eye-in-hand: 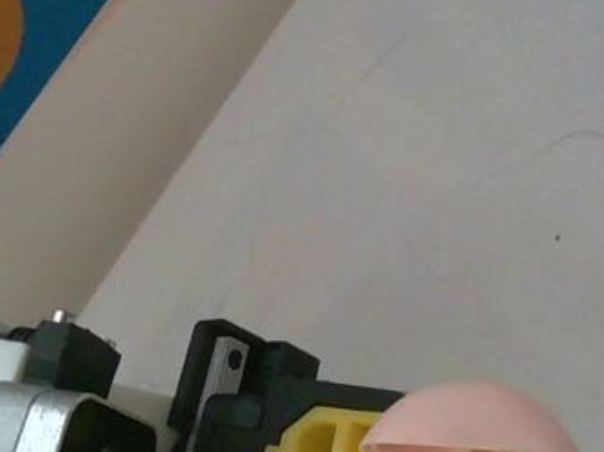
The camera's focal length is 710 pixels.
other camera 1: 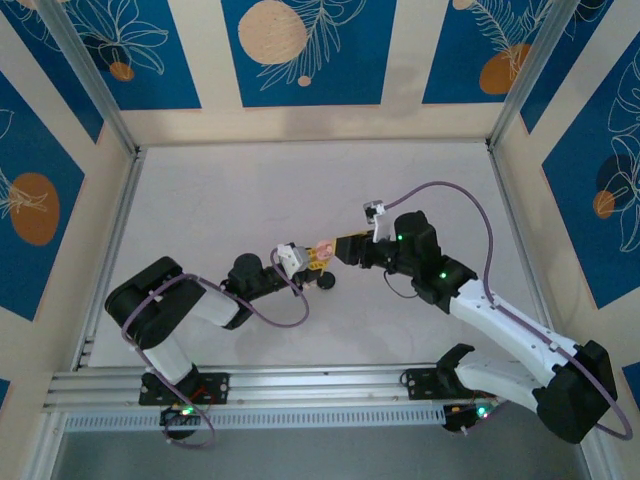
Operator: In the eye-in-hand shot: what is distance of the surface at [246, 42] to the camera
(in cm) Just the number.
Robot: 80.9
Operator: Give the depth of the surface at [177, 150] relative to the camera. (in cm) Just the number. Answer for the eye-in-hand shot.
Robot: 78.8
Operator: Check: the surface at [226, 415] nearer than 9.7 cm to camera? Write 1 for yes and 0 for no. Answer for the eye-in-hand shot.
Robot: 0
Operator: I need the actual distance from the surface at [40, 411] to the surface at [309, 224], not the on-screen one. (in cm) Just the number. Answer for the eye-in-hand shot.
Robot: 38.6
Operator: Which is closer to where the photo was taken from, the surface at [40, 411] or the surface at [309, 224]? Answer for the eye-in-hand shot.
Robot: surface at [40, 411]
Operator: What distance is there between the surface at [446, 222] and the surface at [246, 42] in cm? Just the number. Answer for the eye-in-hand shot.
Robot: 45.5
